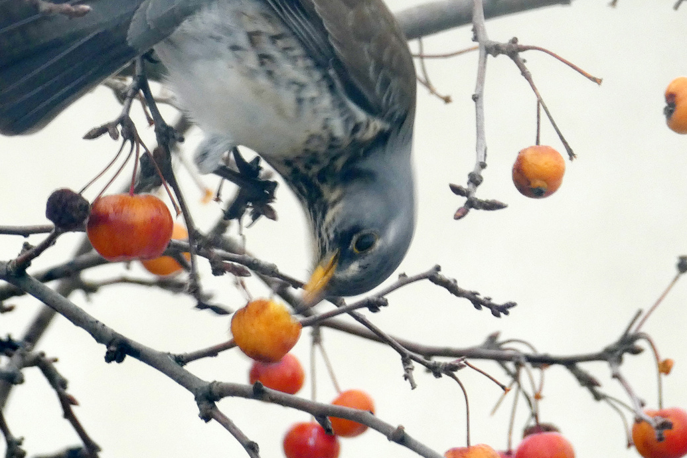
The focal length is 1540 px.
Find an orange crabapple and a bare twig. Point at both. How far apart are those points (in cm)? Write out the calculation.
Orange crabapple: at (129, 227), depth: about 49.2 cm
Bare twig: at (481, 55), depth: about 49.4 cm
Difference across the image: about 12.6 cm
Depth difference = 49.4 - 49.2 = 0.2 cm
Total distance = sqrt(difference across the image^2 + depth difference^2) = sqrt(12.6^2 + 0.2^2) = 12.6 cm
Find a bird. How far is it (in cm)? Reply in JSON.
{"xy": [209, 44], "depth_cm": 63.4}
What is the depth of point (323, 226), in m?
0.66
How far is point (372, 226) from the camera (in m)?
0.64
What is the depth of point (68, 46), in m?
0.60
